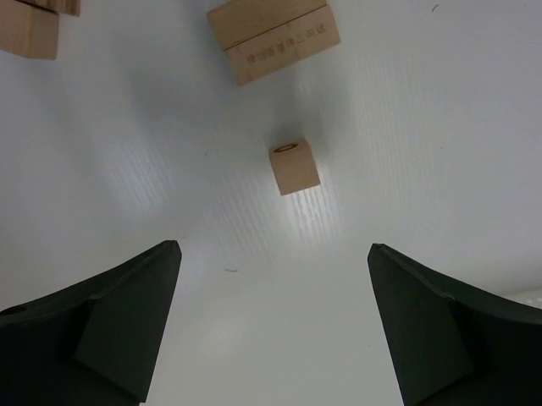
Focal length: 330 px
If I put my fingers on the right side of the pale wooden cube at pixel (29, 27), from the camera's view, are they between the pale wooden cube at pixel (29, 27) and the darker tan block at pixel (292, 161)? yes
To narrow the gap between the pale wooden cube at pixel (29, 27) and the darker tan block at pixel (292, 161) by nudging only the darker tan block at pixel (292, 161), which side of the darker tan block at pixel (292, 161) do you touch, right or left, in the camera's view? right
If the photo is cropped starting at the upper edge, would the darker tan block at pixel (292, 161) be removed before the pale wooden cube at pixel (29, 27)? no
